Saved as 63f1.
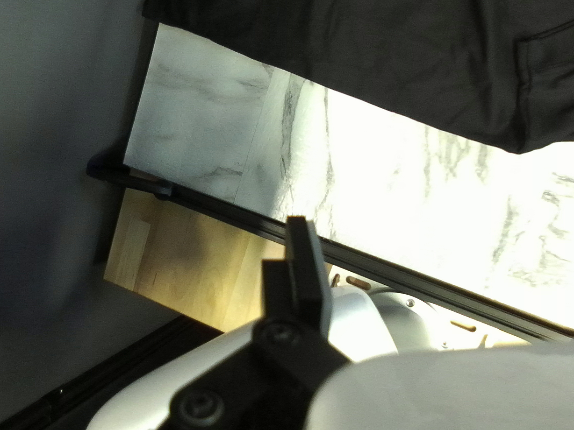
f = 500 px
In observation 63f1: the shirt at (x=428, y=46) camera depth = 540 millimetres
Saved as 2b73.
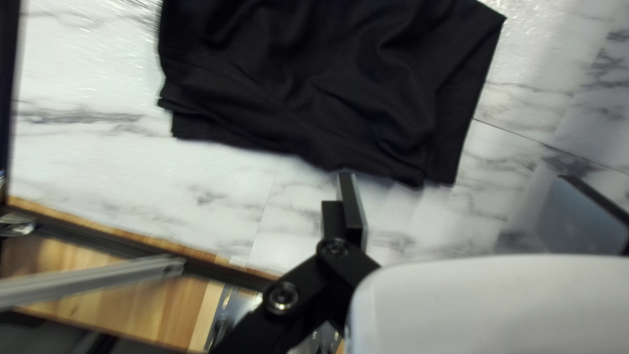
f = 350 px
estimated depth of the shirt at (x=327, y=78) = 385 millimetres
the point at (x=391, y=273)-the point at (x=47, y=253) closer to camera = the point at (x=391, y=273)
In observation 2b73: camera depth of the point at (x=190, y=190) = 433 millimetres
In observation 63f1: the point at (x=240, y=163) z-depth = 601 millimetres
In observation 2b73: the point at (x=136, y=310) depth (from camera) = 493 millimetres
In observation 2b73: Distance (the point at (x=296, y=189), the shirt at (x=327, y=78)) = 140 millimetres
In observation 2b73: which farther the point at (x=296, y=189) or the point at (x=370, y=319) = the point at (x=296, y=189)
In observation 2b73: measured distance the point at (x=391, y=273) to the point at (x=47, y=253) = 529 millimetres
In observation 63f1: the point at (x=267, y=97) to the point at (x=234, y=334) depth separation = 282 millimetres
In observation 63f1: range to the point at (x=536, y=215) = 533 millimetres
